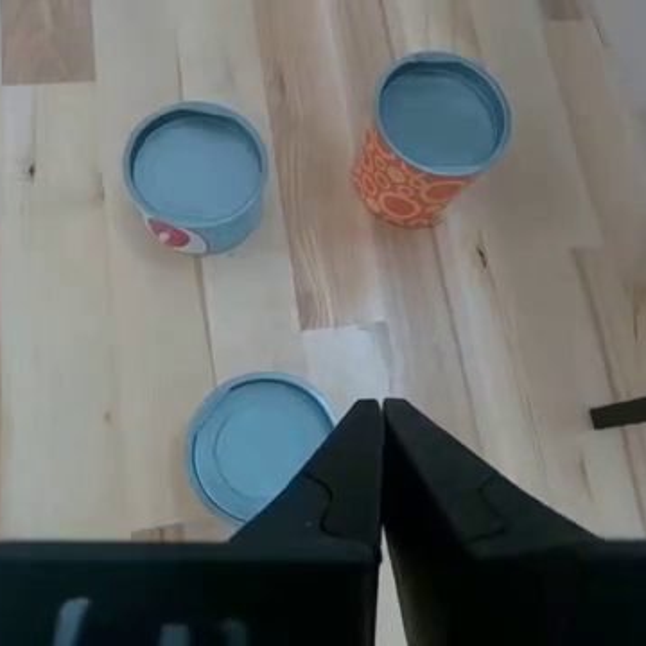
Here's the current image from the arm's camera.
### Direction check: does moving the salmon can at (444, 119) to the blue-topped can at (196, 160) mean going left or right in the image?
left

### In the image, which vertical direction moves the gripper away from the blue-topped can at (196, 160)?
down

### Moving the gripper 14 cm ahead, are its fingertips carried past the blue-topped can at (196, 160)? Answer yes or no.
No

